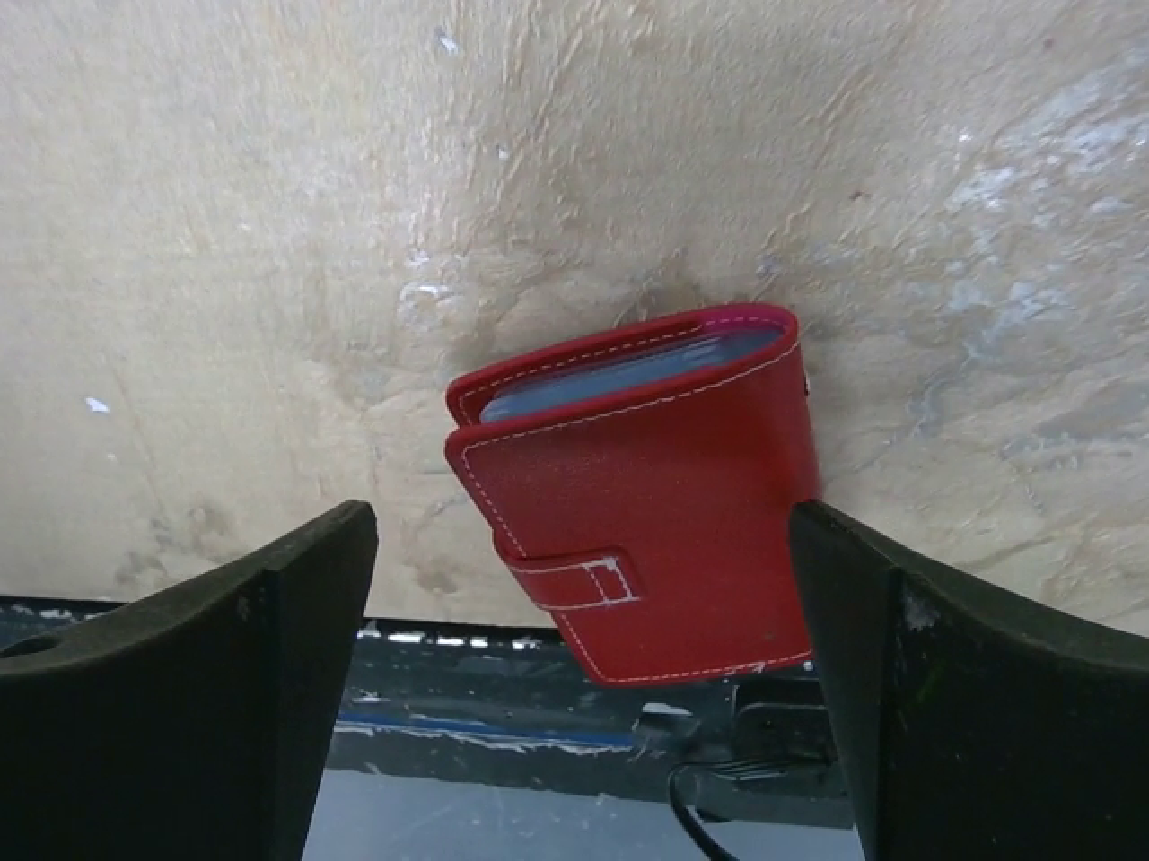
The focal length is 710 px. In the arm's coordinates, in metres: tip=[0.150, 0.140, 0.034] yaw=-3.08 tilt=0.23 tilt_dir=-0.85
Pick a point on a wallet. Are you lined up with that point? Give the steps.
Wallet: pixel (636, 503)
Where the gripper would land: (582, 508)
Error right in the picture ≈ 0.011 m
Error up in the picture ≈ 0.002 m
Picture right, in the arm's axes = (cos(yaw), sin(yaw)) = (cos(-3.08), sin(-3.08)) = (-0.998, -0.062)
Picture up, in the arm's axes = (-sin(yaw), cos(yaw)) = (0.062, -0.998)
Move = error right · picture right + error up · picture up = 0.011 · (-0.998, -0.062) + 0.002 · (0.062, -0.998) = (-0.011, -0.003) m
Target = tip + move = (0.150, 0.140) + (-0.011, -0.003) = (0.139, 0.137) m
Distance to move = √((-0.011)² + (-0.003)²) = 0.011 m
Lined up (within 0.02 m)? 0.011 < 0.02, so yes
